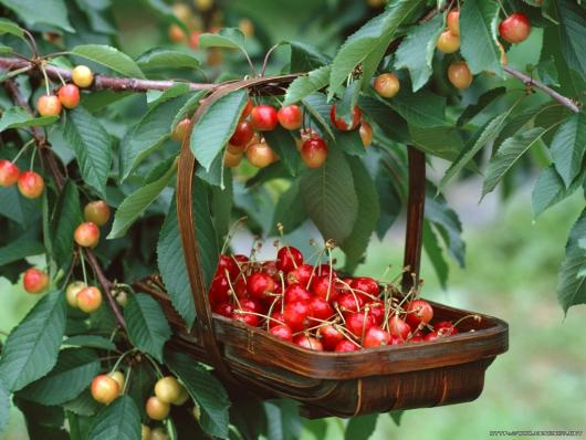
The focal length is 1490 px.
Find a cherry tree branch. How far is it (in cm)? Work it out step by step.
Pixel: (542, 88)
Endpoints: (503, 65), (579, 110)
Size in the image = √((579 − 503)² + (110 − 65)²) = 88 px
True size ≈ 6.6 cm
Distance from the camera = focal length × true size ÷ size in the image = 1490 × 6.6 ÷ 88 = 111.8 cm
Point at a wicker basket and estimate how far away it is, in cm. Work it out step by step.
Pixel: (330, 370)
Endpoints: (154, 278), (479, 394)
Size in the image = √((479 − 154)² + (394 − 278)²) = 345 px
True size ≈ 24.8 cm
Distance from the camera = focal length × true size ÷ size in the image = 1490 × 24.8 ÷ 345 = 107.1 cm
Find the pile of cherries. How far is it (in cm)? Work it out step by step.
Pixel: (320, 304)
Endpoints: (213, 282), (457, 331)
Size in the image = √((457 − 213)² + (331 − 282)²) = 249 px
True size ≈ 18.8 cm
Distance from the camera = focal length × true size ÷ size in the image = 1490 × 18.8 ÷ 249 = 112.5 cm
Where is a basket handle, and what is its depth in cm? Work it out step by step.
Pixel: (191, 231)
Endpoints: (182, 240), (424, 185)
Size in the image = √((424 − 182)² + (240 − 185)²) = 248 px
True size ≈ 18.5 cm
Distance from the camera = focal length × true size ÷ size in the image = 1490 × 18.5 ÷ 248 = 111.1 cm
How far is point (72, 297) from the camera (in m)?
1.238
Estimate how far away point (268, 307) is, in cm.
116.4
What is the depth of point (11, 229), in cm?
138.8
